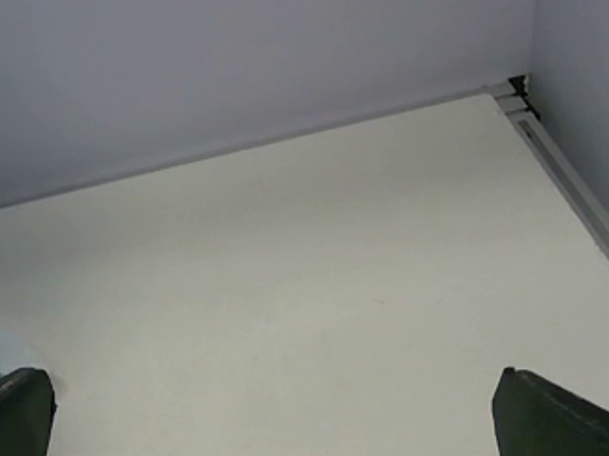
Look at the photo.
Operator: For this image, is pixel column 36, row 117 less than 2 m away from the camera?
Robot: Yep.
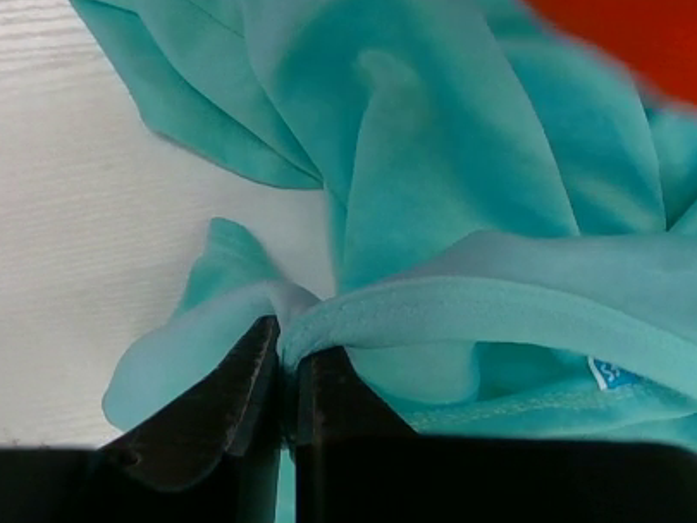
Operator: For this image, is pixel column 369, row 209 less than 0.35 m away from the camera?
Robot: Yep.
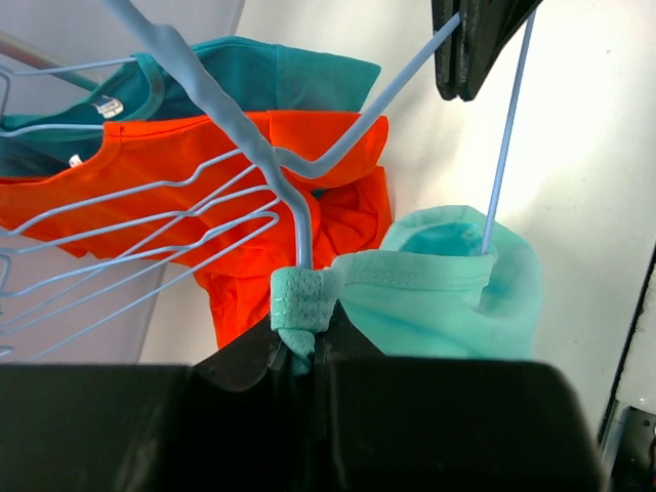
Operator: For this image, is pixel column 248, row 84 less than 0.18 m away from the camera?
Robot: Nope.
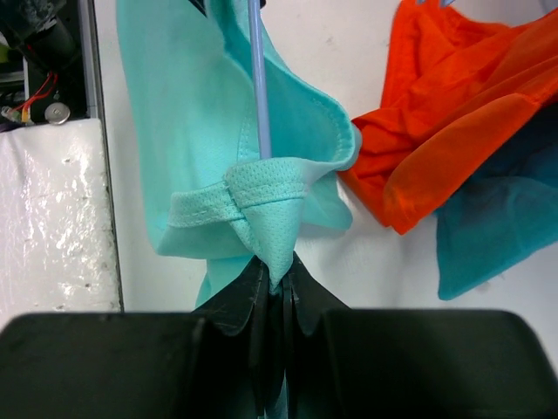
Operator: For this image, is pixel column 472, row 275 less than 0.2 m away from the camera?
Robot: Nope.
